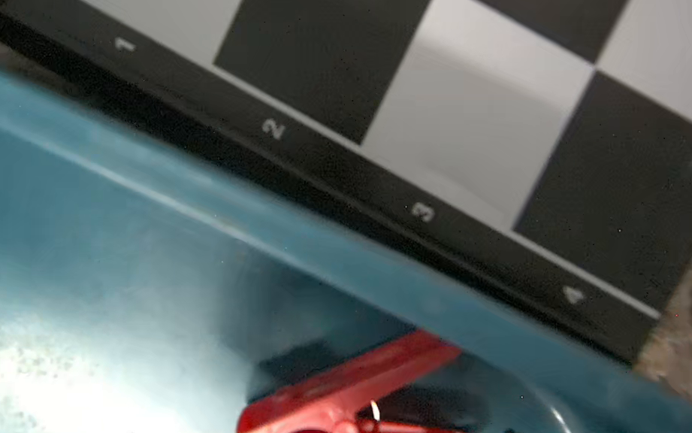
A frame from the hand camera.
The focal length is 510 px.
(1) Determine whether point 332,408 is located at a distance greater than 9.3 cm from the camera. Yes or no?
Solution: yes
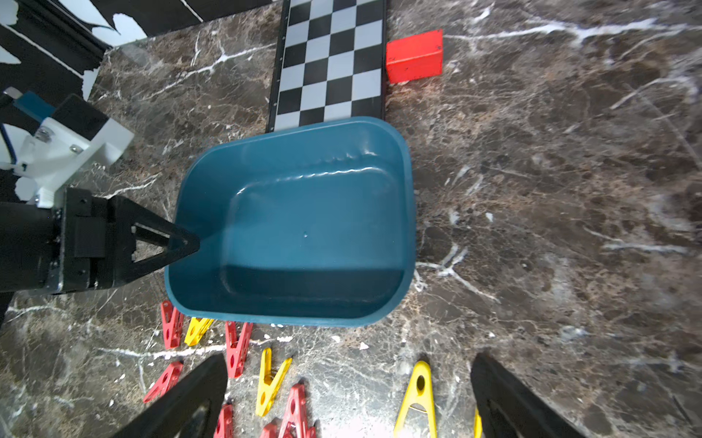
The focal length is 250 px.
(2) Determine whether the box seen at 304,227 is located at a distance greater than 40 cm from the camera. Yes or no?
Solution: no
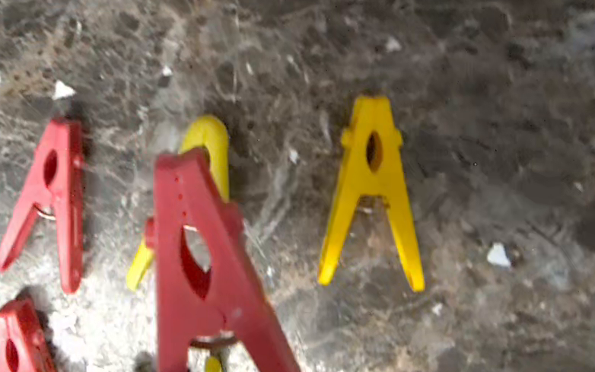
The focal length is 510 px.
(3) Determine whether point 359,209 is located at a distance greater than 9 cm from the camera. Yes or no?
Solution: yes
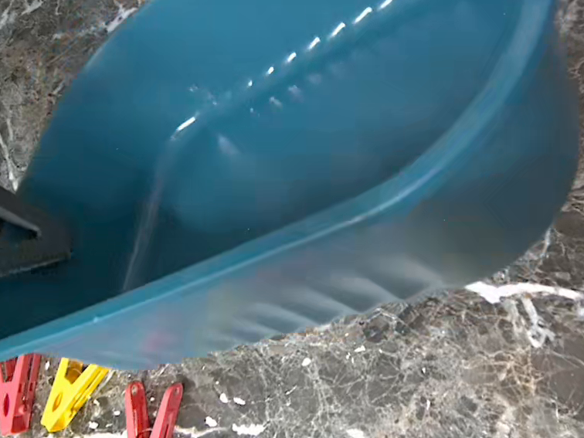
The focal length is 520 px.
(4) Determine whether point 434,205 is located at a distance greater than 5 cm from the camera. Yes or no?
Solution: yes
